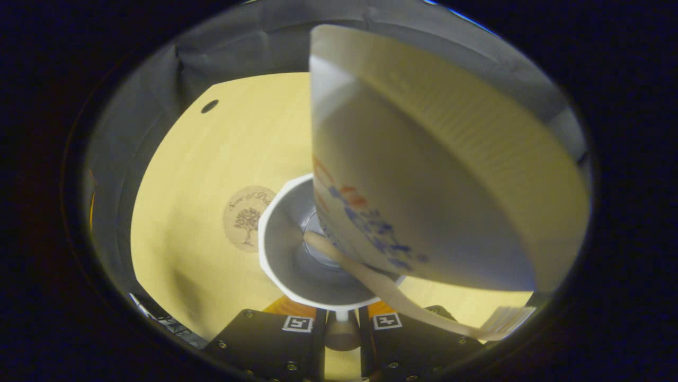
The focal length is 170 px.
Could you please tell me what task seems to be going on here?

The gripper seems to be handling a white faceted cup.

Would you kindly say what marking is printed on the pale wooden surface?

It has a round brown emblem with a tree in it.

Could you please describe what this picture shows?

A wide-angle gripper view shows a white faceted cup between black jaws, with a large pale object bearing coloured lettering close to the camera and a pale wooden surface below.

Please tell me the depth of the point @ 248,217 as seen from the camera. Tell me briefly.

It's roughly 18.9 centimetres from the lens.

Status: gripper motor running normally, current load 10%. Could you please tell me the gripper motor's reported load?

The reported load is 10%.

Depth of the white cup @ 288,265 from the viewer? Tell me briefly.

Approximately 9.1 centimetres.

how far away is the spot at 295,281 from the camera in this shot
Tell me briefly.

About 8.2 centimetres from the camera.

